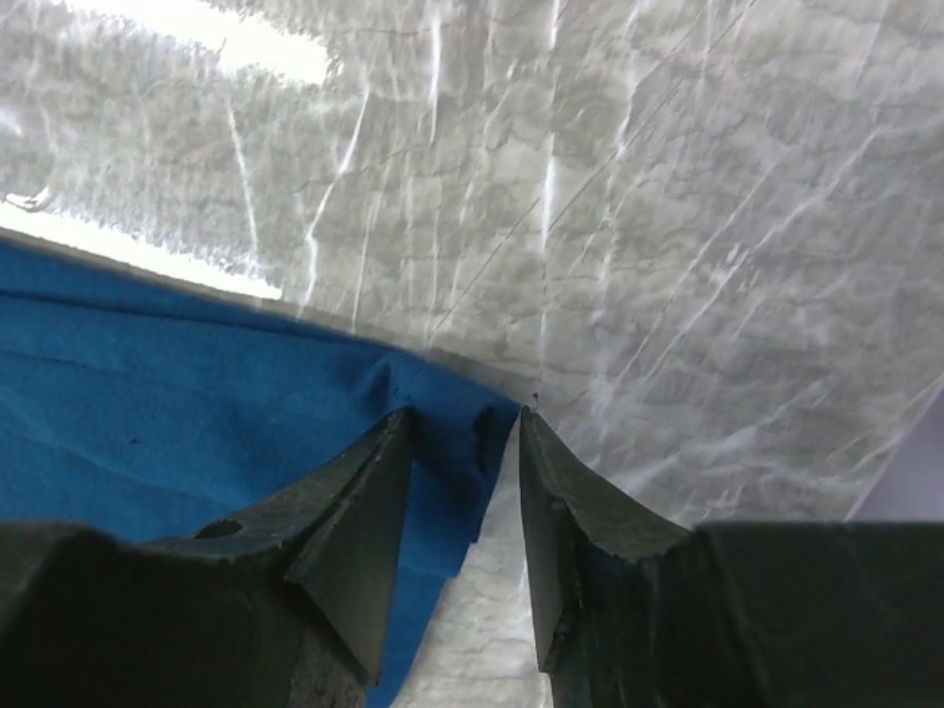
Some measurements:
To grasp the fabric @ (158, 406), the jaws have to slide left.
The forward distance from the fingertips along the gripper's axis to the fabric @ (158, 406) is 8 mm.
